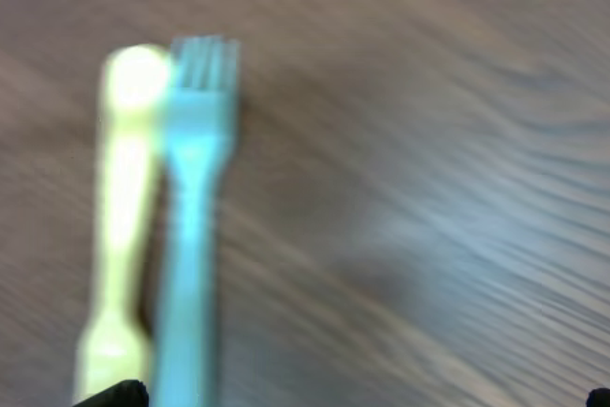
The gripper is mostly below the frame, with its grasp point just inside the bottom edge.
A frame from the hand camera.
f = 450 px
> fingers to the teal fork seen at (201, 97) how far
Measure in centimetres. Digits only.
13.1
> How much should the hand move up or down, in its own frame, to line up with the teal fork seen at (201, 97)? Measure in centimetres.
up 5.0
